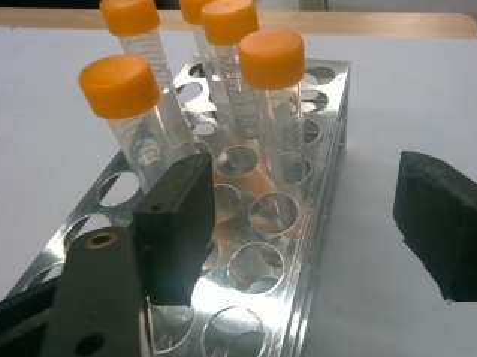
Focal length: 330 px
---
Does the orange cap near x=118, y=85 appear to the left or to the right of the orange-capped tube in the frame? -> left
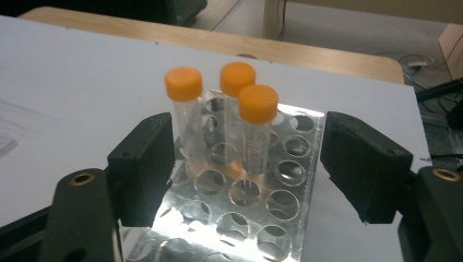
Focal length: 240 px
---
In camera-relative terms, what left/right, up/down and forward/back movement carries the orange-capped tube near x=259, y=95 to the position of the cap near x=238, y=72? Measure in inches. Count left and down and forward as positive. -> 0.4, -0.6, 0.6
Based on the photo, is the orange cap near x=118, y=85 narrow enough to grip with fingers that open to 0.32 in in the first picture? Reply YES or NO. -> NO
